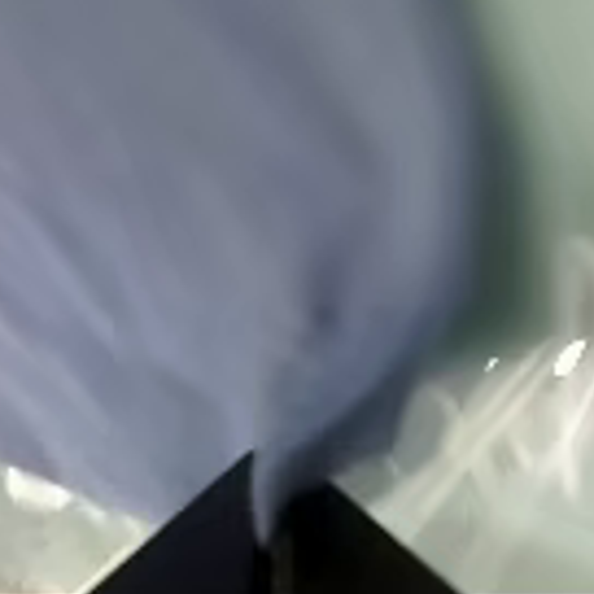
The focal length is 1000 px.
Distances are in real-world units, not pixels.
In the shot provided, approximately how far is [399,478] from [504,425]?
36 millimetres

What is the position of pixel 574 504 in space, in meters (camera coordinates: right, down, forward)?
(0.049, 0.037, 0.180)

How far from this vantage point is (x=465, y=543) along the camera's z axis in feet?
0.681

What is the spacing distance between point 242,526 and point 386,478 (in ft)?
0.198

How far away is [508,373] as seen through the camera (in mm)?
172

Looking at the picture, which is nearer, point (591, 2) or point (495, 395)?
point (591, 2)

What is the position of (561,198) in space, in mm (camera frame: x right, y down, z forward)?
(38, -14, 144)

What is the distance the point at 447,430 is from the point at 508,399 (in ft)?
0.061

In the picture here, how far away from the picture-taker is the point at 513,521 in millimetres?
194

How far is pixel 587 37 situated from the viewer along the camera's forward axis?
4.98 inches

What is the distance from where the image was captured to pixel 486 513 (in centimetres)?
19.7

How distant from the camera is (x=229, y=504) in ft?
0.543

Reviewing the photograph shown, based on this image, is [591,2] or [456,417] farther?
[456,417]

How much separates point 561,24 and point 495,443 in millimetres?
83

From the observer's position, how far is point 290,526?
0.165m

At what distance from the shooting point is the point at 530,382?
0.170 meters

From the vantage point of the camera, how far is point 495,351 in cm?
17.1

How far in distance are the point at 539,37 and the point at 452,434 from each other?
0.276 ft

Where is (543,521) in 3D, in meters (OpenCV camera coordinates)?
(0.046, 0.042, 0.188)
